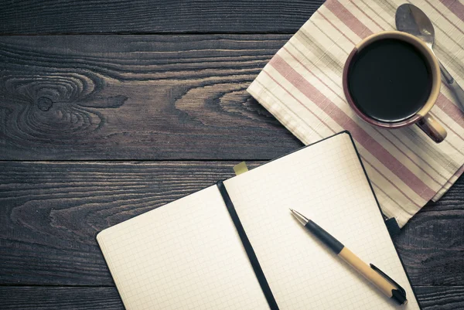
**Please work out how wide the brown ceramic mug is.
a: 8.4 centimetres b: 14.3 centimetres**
a

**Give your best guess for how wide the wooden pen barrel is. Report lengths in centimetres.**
1.0 centimetres

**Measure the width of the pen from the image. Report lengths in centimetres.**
0.9 centimetres

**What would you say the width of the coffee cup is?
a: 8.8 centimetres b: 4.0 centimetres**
a

